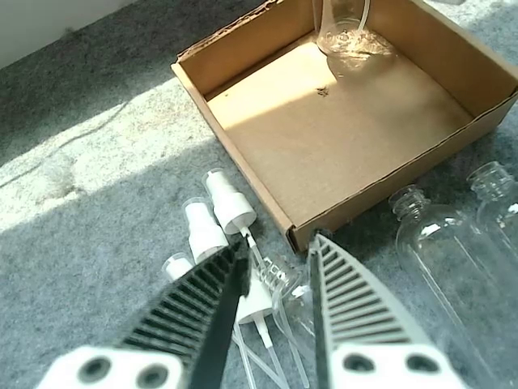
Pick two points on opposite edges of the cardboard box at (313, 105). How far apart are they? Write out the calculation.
Real size ≈ 15.5 cm
Opposite edges: (232, 158), (448, 18)
Size in the image = √((448 − 232)² + (158 − 18)²) = 257 px
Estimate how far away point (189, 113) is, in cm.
28.6
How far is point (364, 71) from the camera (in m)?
0.27
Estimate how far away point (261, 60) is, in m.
0.29
